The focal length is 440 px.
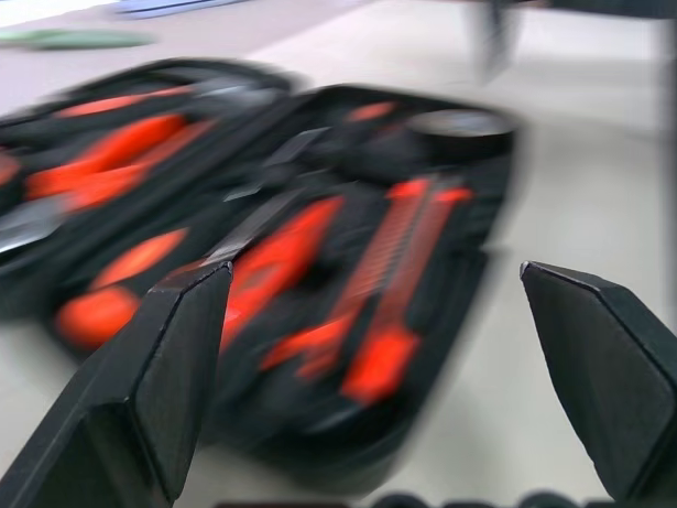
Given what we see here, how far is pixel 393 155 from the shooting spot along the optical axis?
23.4 centimetres

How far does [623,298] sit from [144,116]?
25.8 centimetres

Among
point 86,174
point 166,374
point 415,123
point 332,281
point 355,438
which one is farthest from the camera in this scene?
point 415,123

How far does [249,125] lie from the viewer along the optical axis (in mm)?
246

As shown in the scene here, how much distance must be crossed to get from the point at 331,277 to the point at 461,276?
49 millimetres

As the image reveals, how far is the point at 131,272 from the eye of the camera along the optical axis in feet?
0.52

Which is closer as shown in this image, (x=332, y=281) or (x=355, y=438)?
(x=355, y=438)

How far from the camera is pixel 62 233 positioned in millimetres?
171

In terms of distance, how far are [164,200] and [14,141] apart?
0.11 m

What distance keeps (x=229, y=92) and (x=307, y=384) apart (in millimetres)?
231

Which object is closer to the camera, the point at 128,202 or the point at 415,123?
the point at 128,202

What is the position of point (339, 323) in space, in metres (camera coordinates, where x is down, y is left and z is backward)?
(0.023, 0.000, -0.146)

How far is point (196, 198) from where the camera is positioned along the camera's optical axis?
0.650ft

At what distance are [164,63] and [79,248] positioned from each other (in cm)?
21.6

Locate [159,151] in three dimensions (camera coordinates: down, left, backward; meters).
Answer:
(-0.054, 0.094, -0.228)

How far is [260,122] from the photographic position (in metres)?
0.25

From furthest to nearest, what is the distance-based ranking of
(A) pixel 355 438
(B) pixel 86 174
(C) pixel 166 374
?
(B) pixel 86 174 → (A) pixel 355 438 → (C) pixel 166 374

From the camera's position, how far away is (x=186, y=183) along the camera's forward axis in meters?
0.20

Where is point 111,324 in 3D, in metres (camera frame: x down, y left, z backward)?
(0.023, 0.074, -0.142)

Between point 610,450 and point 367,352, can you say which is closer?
point 610,450

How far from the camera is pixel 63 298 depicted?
0.503 ft

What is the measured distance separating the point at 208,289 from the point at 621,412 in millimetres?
75

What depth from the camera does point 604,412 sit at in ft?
0.23
